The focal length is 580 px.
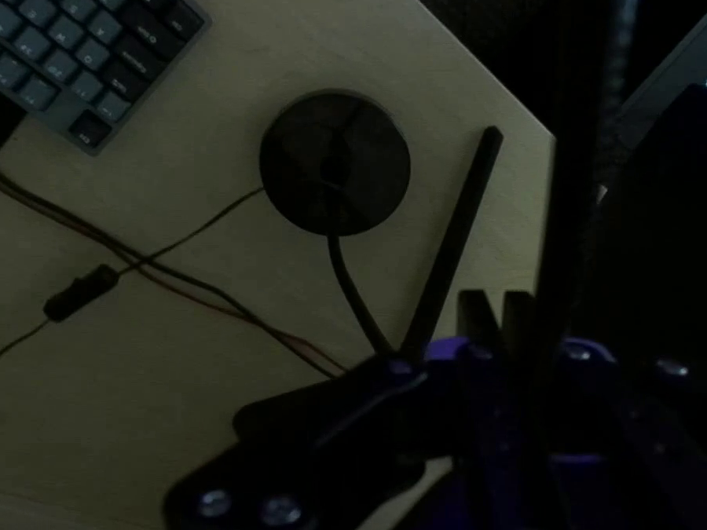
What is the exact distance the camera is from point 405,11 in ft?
1.56

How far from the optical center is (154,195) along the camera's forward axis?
48.0 centimetres

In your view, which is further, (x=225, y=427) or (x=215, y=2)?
(x=225, y=427)

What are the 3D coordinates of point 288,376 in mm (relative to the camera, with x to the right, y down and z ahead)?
(-64, 112, 584)

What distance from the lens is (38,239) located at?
472 mm

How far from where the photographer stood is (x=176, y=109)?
45.7cm

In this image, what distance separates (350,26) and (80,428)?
1.413 feet

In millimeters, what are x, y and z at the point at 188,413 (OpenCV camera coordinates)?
(-158, 144, 573)

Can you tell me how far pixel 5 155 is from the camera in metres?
0.44

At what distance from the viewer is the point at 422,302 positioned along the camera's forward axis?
23.29 inches

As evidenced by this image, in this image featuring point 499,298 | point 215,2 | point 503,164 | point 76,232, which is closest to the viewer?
point 215,2

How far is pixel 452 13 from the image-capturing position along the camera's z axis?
1264 millimetres

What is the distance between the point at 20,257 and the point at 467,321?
1.423ft

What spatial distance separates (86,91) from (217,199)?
0.418 feet

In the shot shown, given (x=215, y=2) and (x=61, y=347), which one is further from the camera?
(x=61, y=347)

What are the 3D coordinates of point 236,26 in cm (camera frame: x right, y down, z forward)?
(-8.8, -18.1, 44.4)

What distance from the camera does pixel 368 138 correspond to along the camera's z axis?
0.51 metres

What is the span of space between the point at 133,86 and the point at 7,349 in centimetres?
25.0

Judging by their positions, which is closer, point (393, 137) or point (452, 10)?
point (393, 137)

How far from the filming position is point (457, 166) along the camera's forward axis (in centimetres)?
54.5

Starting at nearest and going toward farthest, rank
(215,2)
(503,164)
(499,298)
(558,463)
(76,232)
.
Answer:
(558,463), (215,2), (76,232), (503,164), (499,298)

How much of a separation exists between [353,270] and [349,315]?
0.05 metres

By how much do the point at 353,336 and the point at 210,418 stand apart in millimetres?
162
